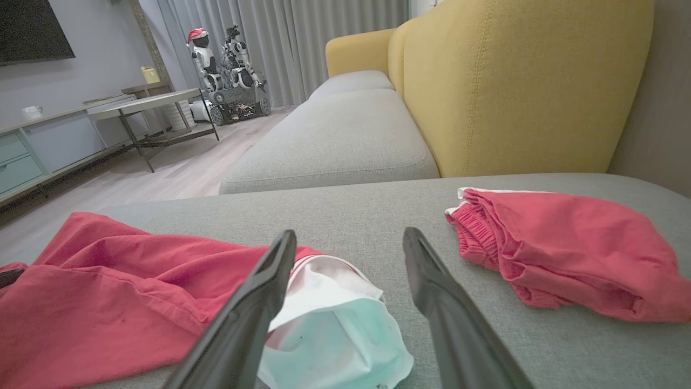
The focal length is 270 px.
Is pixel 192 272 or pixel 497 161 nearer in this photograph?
pixel 192 272

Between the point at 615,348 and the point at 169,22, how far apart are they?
4.645 meters

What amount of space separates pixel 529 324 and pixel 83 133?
112.37 inches

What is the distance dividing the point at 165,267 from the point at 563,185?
0.530 metres

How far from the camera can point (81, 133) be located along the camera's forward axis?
1.934 meters

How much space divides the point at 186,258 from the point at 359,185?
11.01 inches

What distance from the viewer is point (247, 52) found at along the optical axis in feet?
10.060

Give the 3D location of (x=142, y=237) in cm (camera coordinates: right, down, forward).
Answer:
(-20.5, 2.2, 26.4)

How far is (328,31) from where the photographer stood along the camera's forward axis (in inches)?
125.71

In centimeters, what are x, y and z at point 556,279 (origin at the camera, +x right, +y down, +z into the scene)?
(15.2, 4.6, 18.8)

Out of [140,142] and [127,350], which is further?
[140,142]

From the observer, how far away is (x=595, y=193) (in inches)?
14.03

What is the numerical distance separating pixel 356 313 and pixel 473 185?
0.314 metres

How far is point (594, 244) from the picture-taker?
8.66 inches

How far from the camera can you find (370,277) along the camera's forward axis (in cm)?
25.6

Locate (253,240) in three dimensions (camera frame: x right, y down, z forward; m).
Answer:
(-0.115, 0.031, 0.333)

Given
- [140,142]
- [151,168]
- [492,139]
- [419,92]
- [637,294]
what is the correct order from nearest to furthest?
[637,294] < [492,139] < [419,92] < [151,168] < [140,142]

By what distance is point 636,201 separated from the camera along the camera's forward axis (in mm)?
327

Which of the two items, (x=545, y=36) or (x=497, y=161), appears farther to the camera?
(x=497, y=161)

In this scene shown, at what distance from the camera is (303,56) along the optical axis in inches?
132.29

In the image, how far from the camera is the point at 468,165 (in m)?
0.542

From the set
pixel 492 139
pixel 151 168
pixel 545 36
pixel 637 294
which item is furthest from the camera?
pixel 151 168

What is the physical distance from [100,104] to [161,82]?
693 mm
